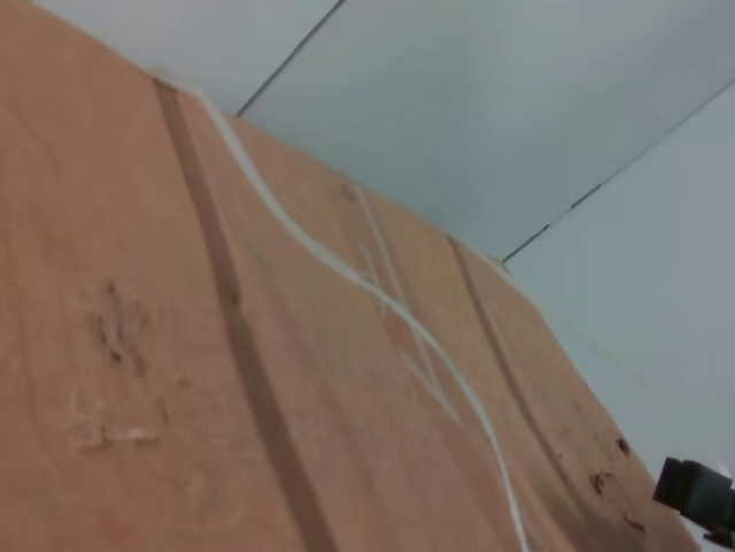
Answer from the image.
camera-nearest of the spot at pixel column 18, row 421 and the spot at pixel column 699, row 292 ... The spot at pixel column 18, row 421.
camera-nearest of the spot at pixel column 525, row 366 and the spot at pixel column 180, row 407 ... The spot at pixel column 180, row 407.
the spot at pixel column 563, row 506 vs the spot at pixel column 194, row 188 farther ... The spot at pixel column 563, row 506.
distance camera to the spot at pixel column 582, row 383 ... 43.3cm.
